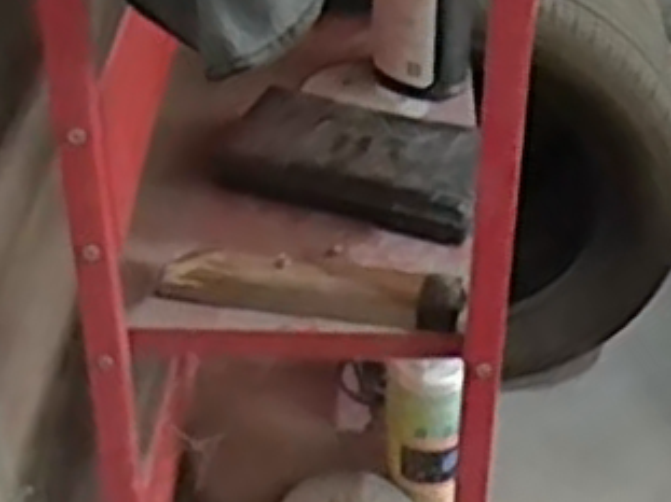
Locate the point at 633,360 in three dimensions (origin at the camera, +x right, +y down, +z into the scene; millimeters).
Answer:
(444, 163, 1980)

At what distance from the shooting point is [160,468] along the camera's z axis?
1144 mm

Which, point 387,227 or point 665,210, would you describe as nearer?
point 387,227

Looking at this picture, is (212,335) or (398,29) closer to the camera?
(212,335)

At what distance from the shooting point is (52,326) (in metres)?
1.16

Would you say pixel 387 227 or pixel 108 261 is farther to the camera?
pixel 387 227

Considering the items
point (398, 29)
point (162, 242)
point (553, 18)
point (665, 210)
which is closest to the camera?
point (162, 242)

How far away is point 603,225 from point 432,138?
0.77 meters

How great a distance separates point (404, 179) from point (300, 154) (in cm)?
9.0

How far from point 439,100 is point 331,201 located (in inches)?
7.78

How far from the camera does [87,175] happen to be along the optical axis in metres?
0.86

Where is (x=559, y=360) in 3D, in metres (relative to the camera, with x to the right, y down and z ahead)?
(0.337, 0.164, 1.993)

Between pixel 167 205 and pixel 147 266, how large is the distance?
0.364 ft

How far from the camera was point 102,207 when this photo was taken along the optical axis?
2.911 feet

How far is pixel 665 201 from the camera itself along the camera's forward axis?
1.78 metres

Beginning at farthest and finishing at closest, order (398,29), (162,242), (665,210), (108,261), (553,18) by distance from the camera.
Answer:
(665,210) → (553,18) → (398,29) → (162,242) → (108,261)

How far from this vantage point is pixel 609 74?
5.438 feet

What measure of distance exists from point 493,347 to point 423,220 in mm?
136

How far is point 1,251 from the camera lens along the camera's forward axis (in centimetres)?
102.4

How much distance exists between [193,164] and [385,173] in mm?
198

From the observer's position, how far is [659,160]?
5.690 ft

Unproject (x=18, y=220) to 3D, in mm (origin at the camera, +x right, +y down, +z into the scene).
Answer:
(-253, -24, 1055)

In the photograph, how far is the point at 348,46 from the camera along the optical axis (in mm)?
1240
